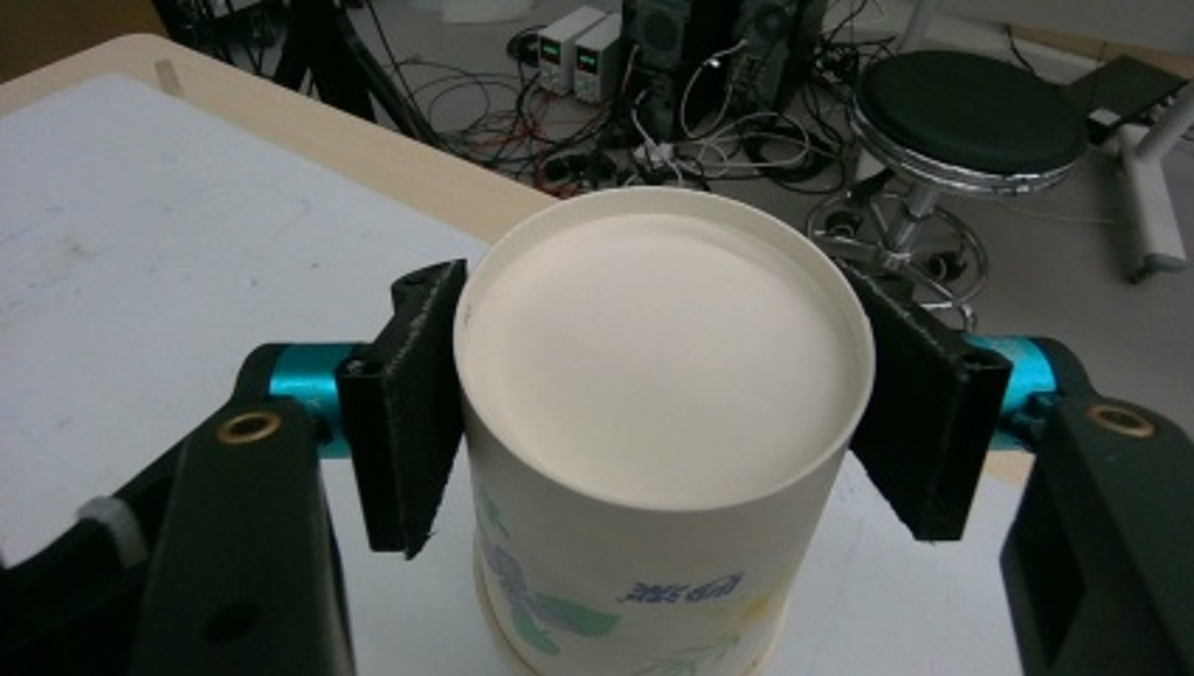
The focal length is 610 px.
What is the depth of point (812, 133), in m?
1.59
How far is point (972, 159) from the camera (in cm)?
79.5
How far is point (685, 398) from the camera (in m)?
0.08
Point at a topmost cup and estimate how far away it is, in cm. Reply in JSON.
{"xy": [663, 325], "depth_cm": 9.2}
